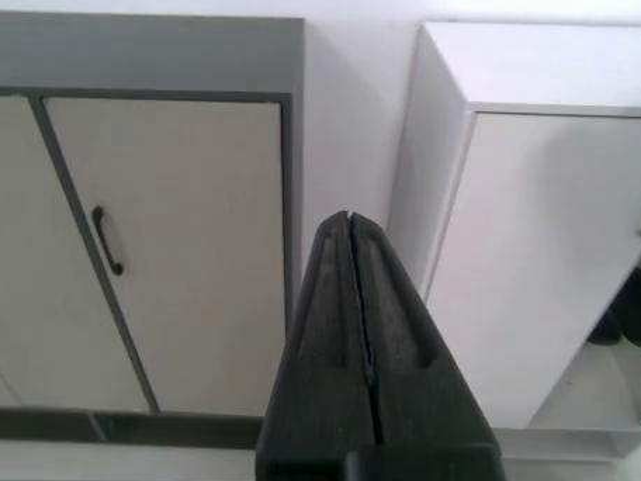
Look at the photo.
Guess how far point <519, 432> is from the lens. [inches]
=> Approximately 37.0 in.
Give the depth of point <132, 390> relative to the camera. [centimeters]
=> Approximately 75.6 cm.
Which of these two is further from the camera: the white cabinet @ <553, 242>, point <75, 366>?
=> Point <75, 366>.
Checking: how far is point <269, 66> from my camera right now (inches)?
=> Approximately 18.4 in.
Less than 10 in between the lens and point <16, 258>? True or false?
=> False.
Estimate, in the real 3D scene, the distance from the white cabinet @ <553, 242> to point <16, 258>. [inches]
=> Approximately 24.8 in.
